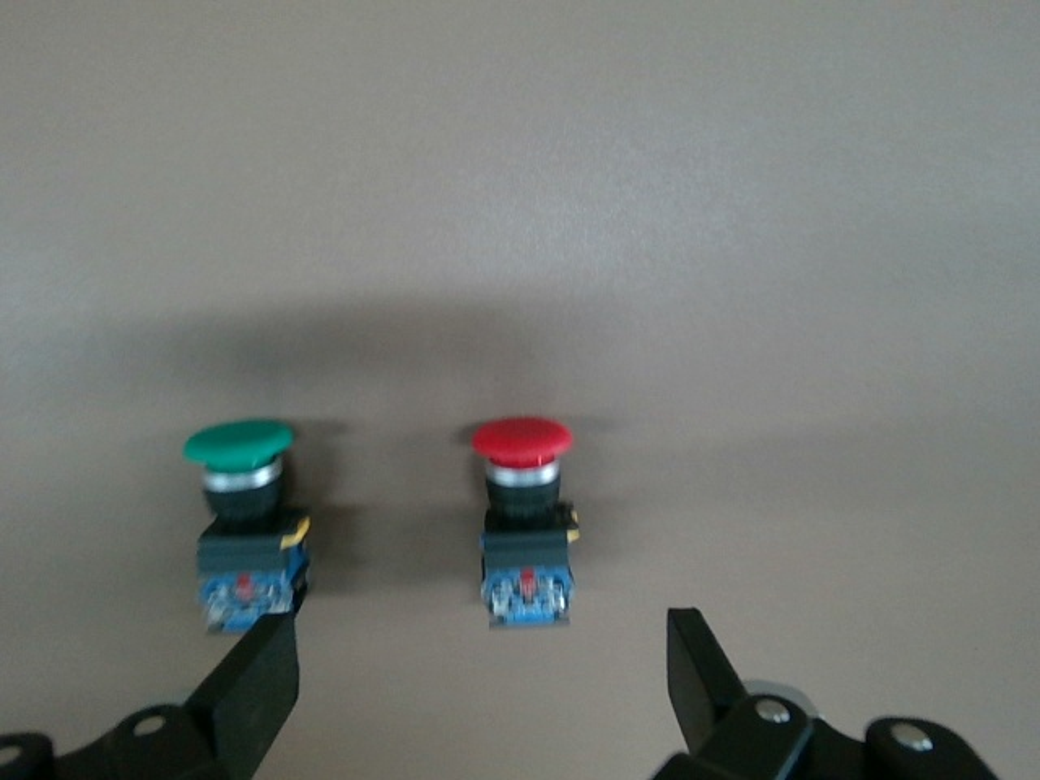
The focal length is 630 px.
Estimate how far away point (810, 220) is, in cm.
25.1
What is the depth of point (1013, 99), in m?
0.246
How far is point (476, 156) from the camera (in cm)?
24.1
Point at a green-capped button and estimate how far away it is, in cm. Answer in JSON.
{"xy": [244, 446], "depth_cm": 23.6}
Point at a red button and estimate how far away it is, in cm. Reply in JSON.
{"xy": [514, 442], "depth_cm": 24.3}
